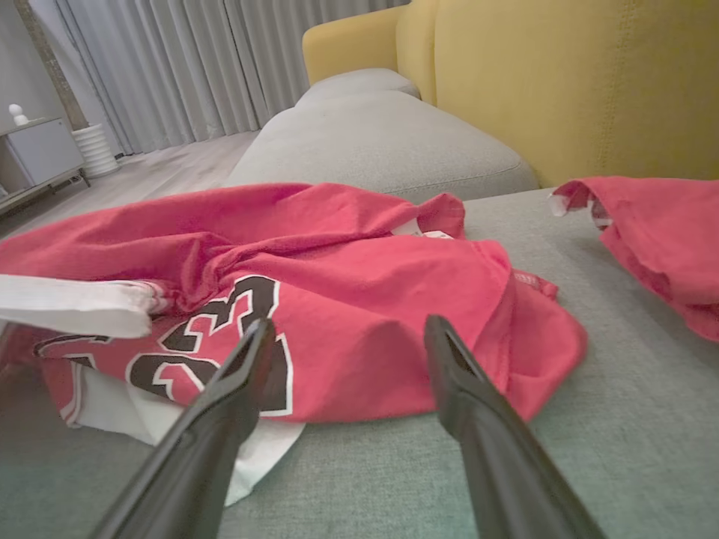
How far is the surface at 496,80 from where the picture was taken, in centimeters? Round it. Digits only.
78

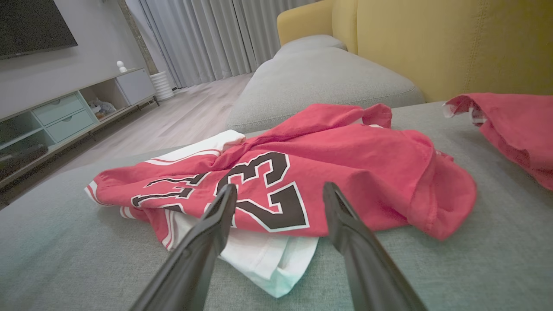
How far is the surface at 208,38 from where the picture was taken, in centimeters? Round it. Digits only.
322

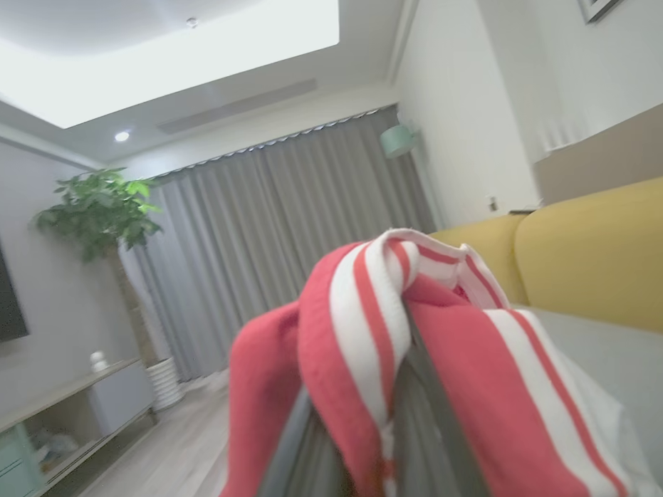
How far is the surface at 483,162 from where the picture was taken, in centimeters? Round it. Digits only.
210

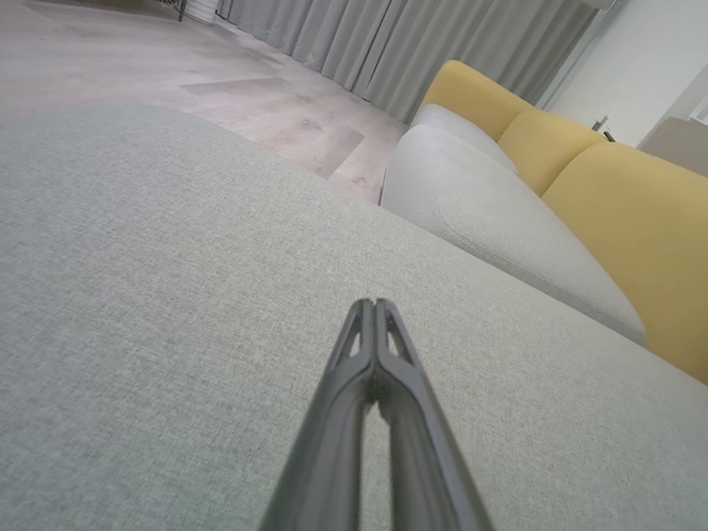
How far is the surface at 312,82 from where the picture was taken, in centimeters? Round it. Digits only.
287

